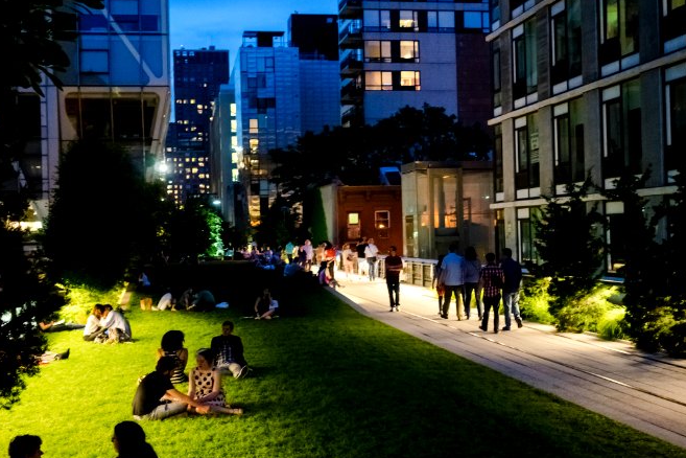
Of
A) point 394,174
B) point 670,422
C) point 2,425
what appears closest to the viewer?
point 670,422

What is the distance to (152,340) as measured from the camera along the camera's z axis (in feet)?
71.9

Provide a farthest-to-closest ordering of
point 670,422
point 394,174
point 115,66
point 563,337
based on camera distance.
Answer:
point 394,174 → point 115,66 → point 563,337 → point 670,422

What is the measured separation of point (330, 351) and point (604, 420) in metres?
8.18

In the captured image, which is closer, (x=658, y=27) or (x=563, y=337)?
(x=563, y=337)

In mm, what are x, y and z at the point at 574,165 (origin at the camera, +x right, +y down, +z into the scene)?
(8311, -2264, 31032)

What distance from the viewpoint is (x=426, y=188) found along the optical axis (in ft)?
160

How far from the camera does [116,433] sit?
25.7 feet

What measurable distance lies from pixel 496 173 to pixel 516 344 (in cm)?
2033

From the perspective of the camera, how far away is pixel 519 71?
35122mm

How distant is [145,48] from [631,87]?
31348mm

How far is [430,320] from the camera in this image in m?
24.0

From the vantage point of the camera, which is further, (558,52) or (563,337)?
(558,52)

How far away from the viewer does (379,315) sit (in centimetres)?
2612

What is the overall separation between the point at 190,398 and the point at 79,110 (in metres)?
40.8

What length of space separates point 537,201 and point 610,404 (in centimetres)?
2231

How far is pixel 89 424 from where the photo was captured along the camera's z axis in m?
12.3

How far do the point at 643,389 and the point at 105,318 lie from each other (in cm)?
1332

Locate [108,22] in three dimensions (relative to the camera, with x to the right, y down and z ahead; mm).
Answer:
(-13236, -11633, 49592)

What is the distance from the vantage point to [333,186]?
2575 inches

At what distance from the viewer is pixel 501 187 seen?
37.5 meters

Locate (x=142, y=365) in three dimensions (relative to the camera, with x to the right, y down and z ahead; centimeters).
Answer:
(-402, 274, 1772)

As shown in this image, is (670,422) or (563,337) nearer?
(670,422)
